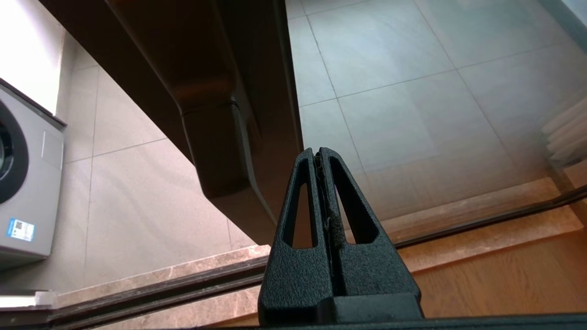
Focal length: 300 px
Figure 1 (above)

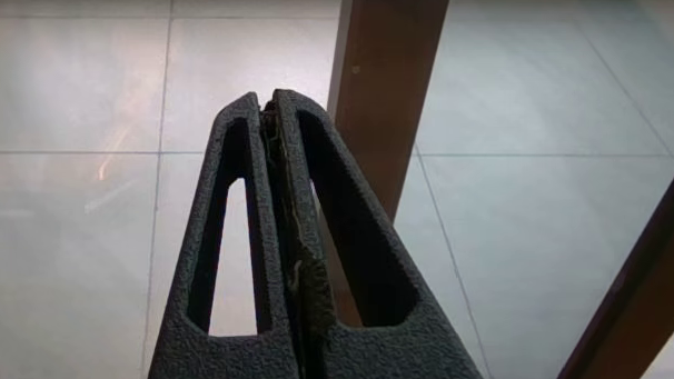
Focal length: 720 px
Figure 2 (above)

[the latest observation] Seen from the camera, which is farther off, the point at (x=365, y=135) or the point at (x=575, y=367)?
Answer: the point at (x=575, y=367)
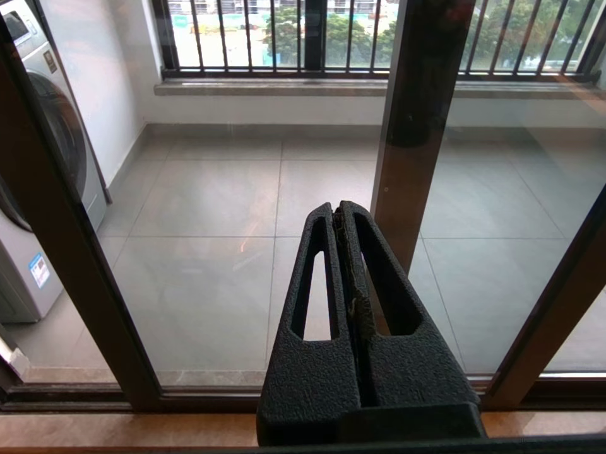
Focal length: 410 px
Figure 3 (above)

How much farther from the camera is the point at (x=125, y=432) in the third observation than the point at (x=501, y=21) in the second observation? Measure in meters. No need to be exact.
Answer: 0.5 m
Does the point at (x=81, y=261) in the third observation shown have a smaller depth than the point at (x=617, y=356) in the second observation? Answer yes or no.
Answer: yes
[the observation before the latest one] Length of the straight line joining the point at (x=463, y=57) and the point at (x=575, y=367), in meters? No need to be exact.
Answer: 0.5 m
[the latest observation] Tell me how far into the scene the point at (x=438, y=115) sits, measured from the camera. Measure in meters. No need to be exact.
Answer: 0.5 m
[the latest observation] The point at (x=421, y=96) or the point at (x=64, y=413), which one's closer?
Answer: the point at (x=421, y=96)
